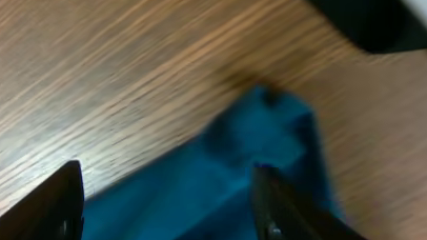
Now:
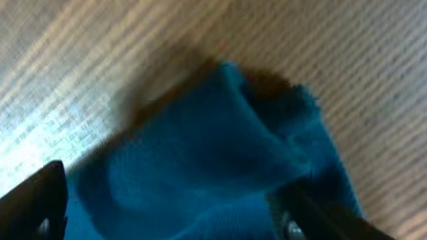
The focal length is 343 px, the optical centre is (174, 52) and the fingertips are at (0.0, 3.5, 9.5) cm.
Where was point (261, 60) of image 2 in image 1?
[326, 123]
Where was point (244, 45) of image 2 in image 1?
[315, 109]
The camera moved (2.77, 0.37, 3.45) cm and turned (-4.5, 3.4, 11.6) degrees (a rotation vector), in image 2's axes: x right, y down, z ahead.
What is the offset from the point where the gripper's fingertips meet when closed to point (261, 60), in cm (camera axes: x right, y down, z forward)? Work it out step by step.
Same point in image 1: (326, 123)
Lens distortion: small
Corrected for the turn = (326, 123) rotated by (4.5, -3.4, -11.6) degrees = (309, 65)
Parallax in x = 309 - 261 = 48 px
Pixels from centre = 309 - 174 = 135 px
Depth = (focal length * move right - pixels from centre * move ahead) / parallax = (343 * 2.77 - 135 * 3.45) / 48 = (950.11 - 465.75) / 48 = 484.36 / 48 = 10.1 cm
Right of the camera = (x - centre x) * depth / focal length = (261 - 174) * 10.1 / 343 = 2.6 cm
Down from the camera = (y - centre y) * depth / focal length = (60 - 52) * 10.1 / 343 = 0.2 cm
Offset = (right, down, depth) - fingertips = (2.6, 0.2, 10.1) - (0.0, 3.5, 9.5) = (2.6, -3.3, 0.6) cm
Is that point where the fingertips would close? no
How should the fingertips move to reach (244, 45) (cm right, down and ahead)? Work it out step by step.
Same point in image 1: (315, 109)
Lens distortion: small
Corrected for the turn = (315, 109) rotated by (4.5, -3.4, -11.6) degrees = (297, 54)
Parallax in x = 297 - 244 = 53 px
Pixels from centre = 297 - 174 = 123 px
Depth = (focal length * move right - pixels from centre * move ahead) / parallax = (343 * 2.77 - 123 * 3.45) / 53 = (950.11 - 424.35) / 53 = 525.76 / 53 = 9.9 cm
Right of the camera = (x - centre x) * depth / focal length = (244 - 174) * 9.9 / 343 = 2.0 cm
Down from the camera = (y - centre y) * depth / focal length = (45 - 52) * 9.9 / 343 = -0.2 cm
Offset = (right, down, depth) - fingertips = (2.0, -0.2, 9.9) - (0.0, 3.5, 9.5) = (2.0, -3.7, 0.4) cm
Is that point where the fingertips would close? no
